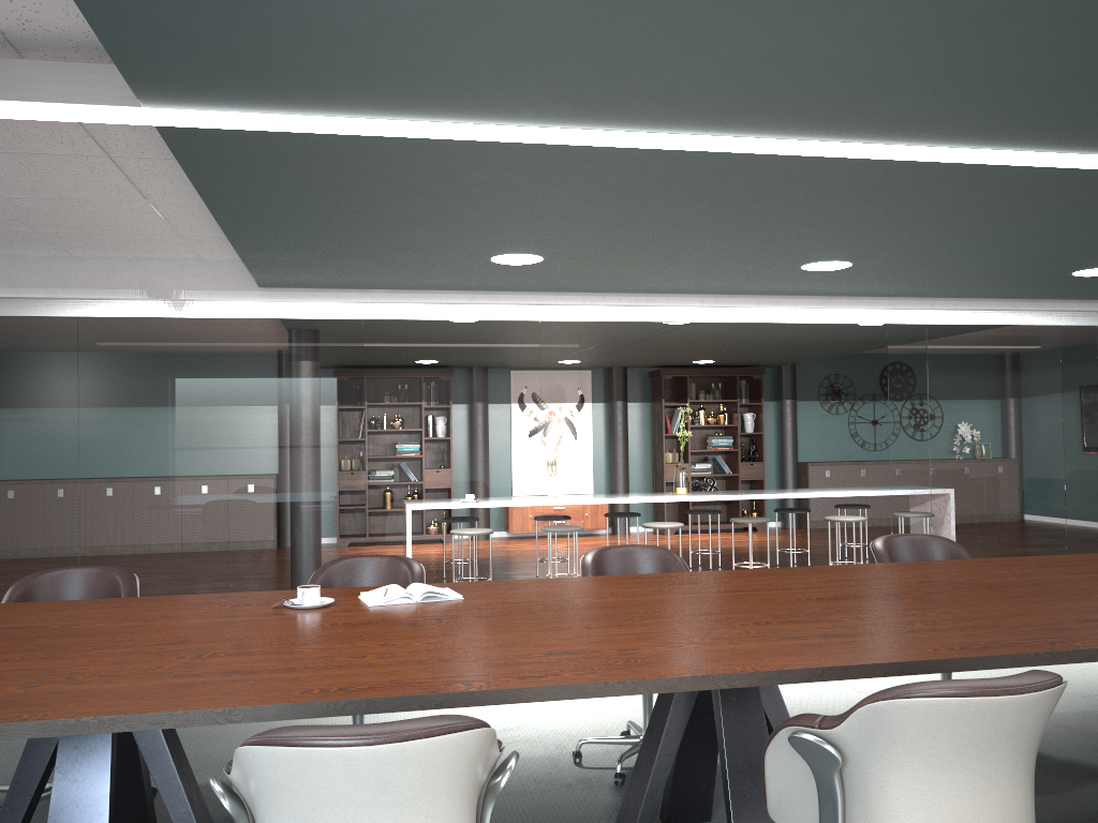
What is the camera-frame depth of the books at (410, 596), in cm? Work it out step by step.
Opposite edges: (359, 597), (454, 591)
Physical span across the view ≈ 28.9 cm
Span in pixels = √((454 − 359)² + (597 − 591)²) = 95 px
Focal length ≈ 950 px
Distance from the camera = focal length × physical span ÷ span in pixels = 950 × 28.9 ÷ 95 = 289.0 cm
